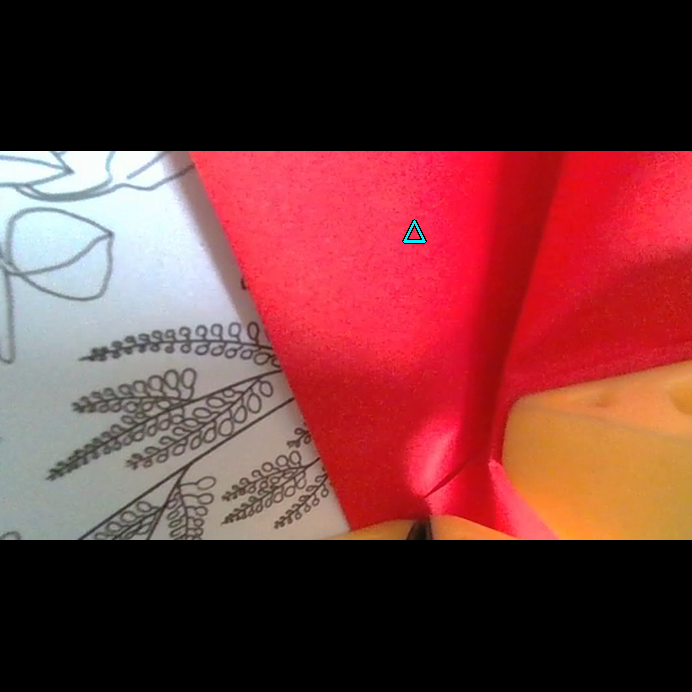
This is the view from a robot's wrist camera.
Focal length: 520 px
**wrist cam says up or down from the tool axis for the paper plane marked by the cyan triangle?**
Up

